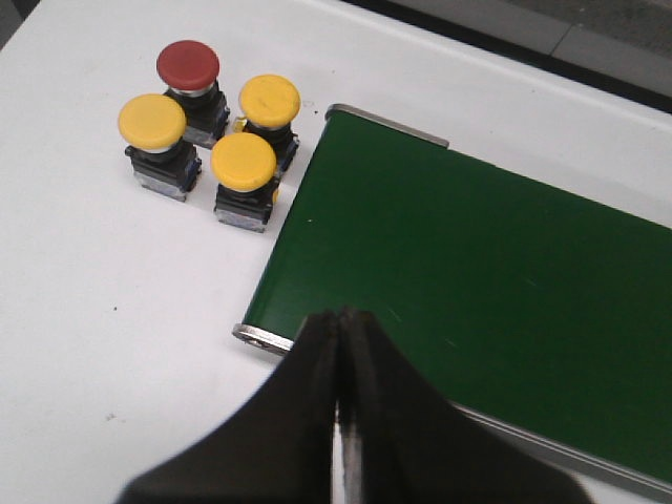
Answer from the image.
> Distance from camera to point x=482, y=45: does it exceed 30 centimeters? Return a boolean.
true
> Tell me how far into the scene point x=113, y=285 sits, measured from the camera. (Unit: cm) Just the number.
33.4
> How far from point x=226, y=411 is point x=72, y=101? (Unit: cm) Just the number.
25.1
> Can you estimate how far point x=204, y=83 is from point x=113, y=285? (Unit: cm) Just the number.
14.1
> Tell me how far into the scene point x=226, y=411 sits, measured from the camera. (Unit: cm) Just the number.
31.6
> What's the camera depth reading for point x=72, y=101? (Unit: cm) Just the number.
38.4
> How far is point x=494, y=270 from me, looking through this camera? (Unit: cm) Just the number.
30.2
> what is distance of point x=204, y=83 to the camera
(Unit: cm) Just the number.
31.7
